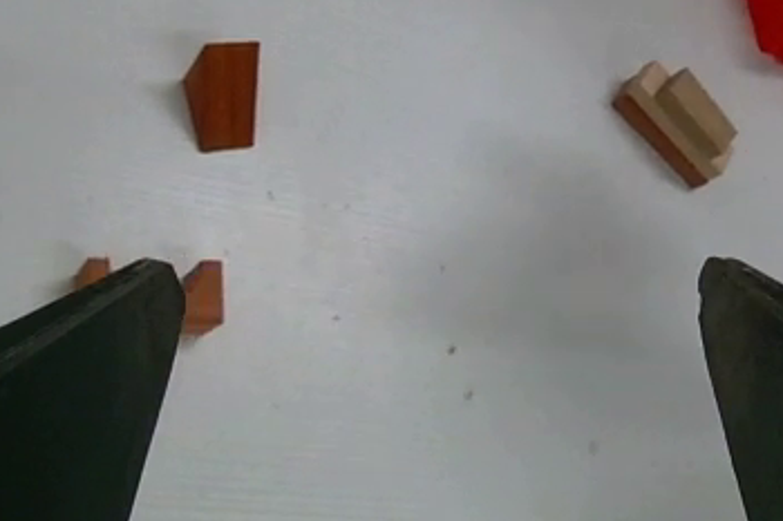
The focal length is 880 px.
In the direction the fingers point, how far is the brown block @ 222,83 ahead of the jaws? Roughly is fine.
23 cm
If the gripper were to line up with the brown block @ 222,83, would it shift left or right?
left
